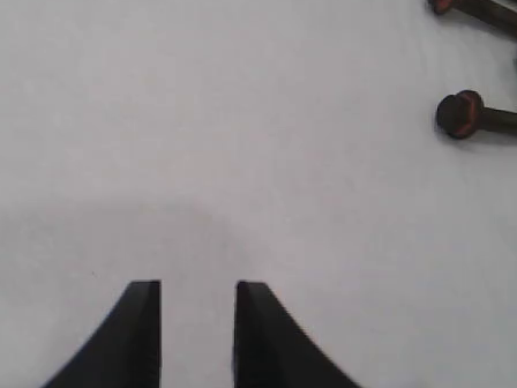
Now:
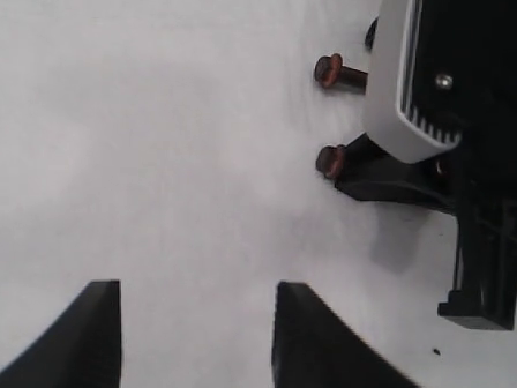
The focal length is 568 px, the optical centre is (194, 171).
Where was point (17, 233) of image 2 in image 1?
[67, 108]
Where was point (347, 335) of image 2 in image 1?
on the gripper
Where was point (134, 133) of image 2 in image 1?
[216, 30]
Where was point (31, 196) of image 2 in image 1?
[88, 73]
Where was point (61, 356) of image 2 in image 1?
on the gripper
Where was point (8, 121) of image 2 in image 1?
out of view
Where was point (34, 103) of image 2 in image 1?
out of view
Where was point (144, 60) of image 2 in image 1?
out of view
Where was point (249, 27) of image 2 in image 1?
out of view
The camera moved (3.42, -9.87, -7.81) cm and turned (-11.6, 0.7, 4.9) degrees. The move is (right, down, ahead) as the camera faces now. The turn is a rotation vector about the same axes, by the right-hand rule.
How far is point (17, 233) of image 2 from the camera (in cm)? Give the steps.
Match in image 1: (67, 108)
Lens distortion: small
Corrected for the turn = (67, 108) rotated by (11.6, -0.7, -4.9) degrees = (44, -1)
Disparity in y = -1 − 233 = -234 px
Pixels from centre = -1 − 171 = -172 px
Depth = (focal length × move down − pixels from centre × move ahead) / disparity = (568 × (-9.87) − (-172) × (-7.81)) / (-234) = (-5606.16 − 1343.32) / (-234) = -6949.48 / (-234) = 29.7 cm
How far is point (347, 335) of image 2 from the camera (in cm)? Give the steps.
Match in image 1: it moves with the camera, so can't triangulate
Estimated depth ≈ 9.3 cm
